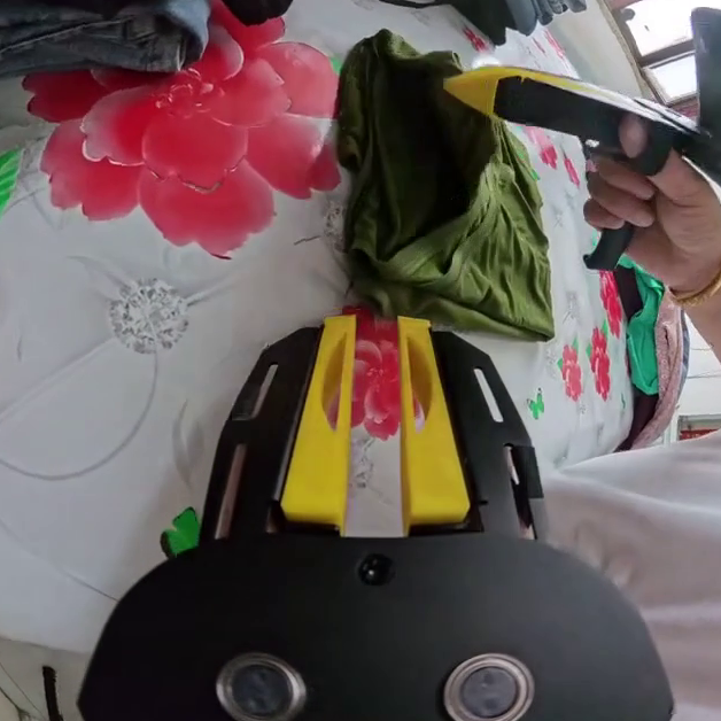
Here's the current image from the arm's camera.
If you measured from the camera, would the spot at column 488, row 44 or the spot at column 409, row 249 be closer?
the spot at column 409, row 249

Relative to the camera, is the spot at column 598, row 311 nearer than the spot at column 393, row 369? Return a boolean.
false

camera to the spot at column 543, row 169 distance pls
39.6 centimetres

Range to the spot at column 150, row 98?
11.1 centimetres

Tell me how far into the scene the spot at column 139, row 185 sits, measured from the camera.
11.6 centimetres

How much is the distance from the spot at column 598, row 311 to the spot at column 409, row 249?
49.6 centimetres

